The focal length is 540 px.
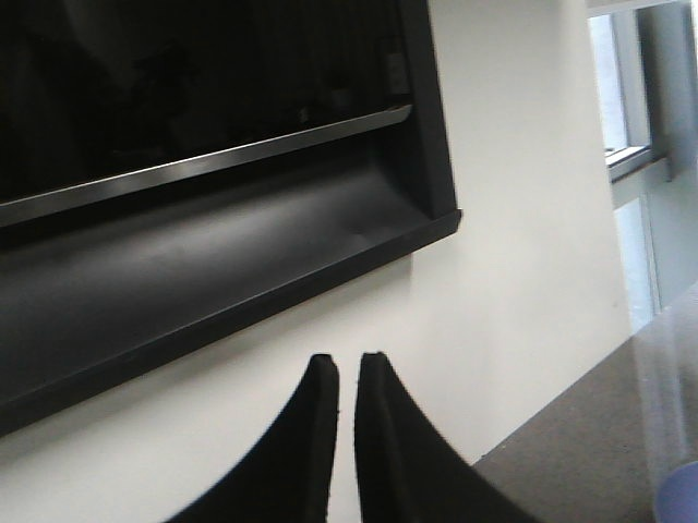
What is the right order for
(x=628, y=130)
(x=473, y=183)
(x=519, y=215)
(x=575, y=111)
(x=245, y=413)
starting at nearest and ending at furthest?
(x=245, y=413), (x=473, y=183), (x=519, y=215), (x=575, y=111), (x=628, y=130)

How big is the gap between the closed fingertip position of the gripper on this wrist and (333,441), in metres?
0.031

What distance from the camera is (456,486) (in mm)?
67

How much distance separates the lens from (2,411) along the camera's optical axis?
30.1cm

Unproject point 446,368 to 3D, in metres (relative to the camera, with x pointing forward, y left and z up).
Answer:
(0.615, -0.110, -0.147)

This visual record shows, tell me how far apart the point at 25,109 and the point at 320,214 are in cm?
21.7

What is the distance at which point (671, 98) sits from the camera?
1.522 m

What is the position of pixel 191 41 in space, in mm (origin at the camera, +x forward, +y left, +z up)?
(385, 113, 141)

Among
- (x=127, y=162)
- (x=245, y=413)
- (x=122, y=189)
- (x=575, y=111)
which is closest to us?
(x=122, y=189)

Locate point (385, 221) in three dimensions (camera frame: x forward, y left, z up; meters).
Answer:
(0.479, -0.032, 0.016)

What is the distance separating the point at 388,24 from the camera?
1.526 feet

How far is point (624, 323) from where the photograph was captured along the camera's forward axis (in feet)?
2.750

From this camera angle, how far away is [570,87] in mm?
704

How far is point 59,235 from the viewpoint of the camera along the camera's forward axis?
345 mm

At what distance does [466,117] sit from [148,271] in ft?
1.261

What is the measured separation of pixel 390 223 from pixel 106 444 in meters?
0.284

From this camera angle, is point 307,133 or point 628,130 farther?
point 628,130

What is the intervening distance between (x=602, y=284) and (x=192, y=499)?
0.624 meters

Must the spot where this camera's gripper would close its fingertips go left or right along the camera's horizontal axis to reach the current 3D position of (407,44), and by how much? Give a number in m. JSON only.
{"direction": "right", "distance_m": 0.050}

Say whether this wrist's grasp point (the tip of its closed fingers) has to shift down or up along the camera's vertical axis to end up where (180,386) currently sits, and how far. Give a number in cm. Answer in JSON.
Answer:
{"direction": "down", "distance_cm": 8.4}

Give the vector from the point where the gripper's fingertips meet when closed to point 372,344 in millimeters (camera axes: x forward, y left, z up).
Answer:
(430, -23, -74)

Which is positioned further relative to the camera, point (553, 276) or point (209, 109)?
point (553, 276)

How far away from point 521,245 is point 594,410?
0.775ft

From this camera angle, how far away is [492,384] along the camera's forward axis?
66.6 cm

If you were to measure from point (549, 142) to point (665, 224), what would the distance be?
3.875ft

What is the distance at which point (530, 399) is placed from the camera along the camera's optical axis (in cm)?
71.5

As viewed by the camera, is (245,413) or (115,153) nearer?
(115,153)
